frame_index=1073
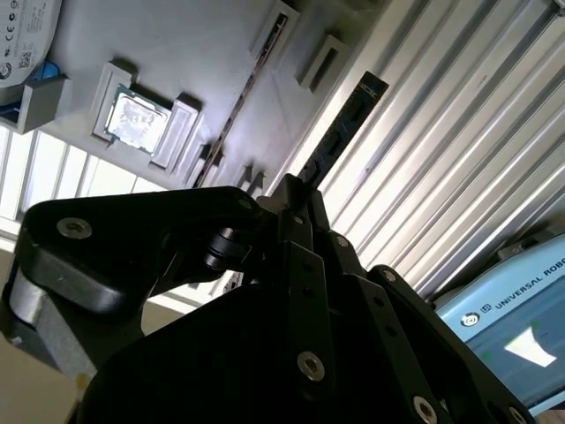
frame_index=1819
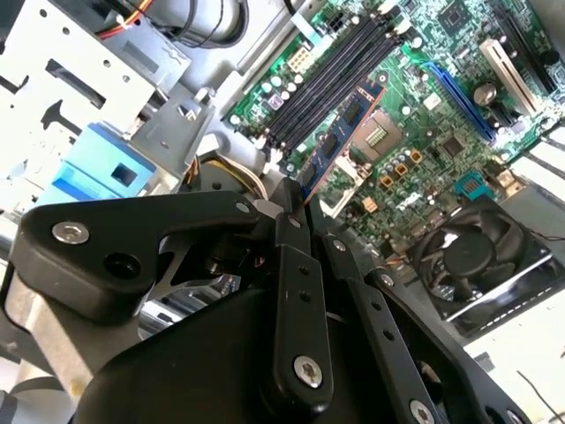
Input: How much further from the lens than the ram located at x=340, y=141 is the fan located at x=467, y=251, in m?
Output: It's 0.158 m deeper.
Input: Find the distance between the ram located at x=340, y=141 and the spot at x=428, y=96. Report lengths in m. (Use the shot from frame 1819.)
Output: Close to 0.228 m.
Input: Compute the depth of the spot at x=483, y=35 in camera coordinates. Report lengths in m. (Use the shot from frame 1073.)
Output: The camera is 0.234 m from the spot at x=483, y=35.
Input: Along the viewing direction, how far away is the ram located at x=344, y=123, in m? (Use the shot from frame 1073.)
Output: Roughly 0.134 m.
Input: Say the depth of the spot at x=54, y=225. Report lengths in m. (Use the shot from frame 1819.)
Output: Its depth is about 0.068 m.
